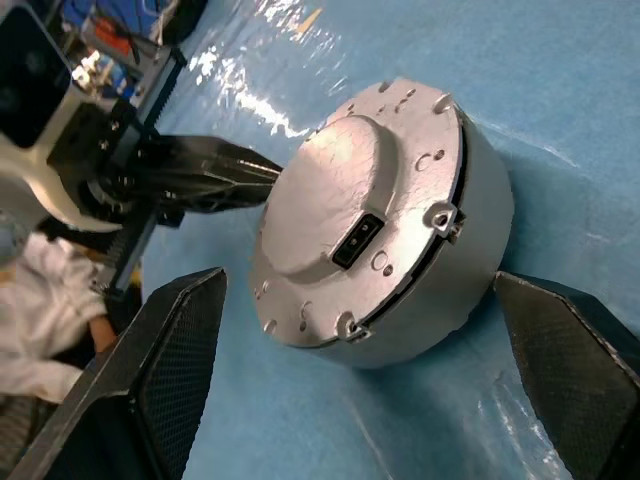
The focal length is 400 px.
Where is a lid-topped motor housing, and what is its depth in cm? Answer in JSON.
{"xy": [383, 237], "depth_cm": 9.4}
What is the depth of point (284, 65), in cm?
32.0
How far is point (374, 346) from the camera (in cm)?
9.8
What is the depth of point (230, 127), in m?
0.356
